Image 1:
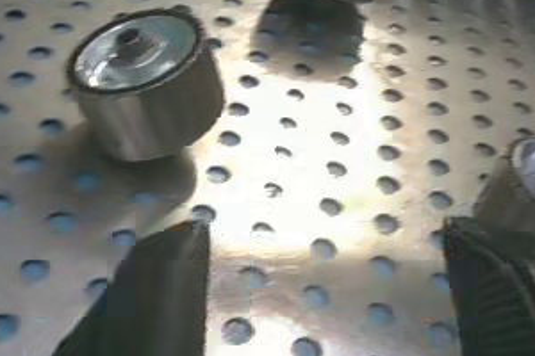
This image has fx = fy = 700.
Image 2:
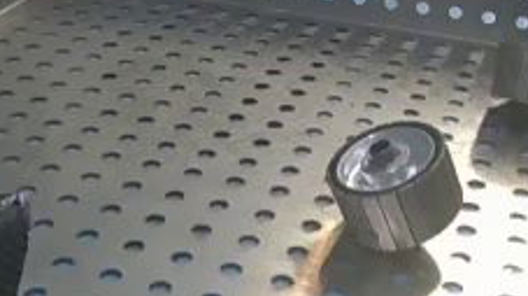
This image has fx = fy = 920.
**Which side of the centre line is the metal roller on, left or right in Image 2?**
right

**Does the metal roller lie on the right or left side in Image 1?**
left

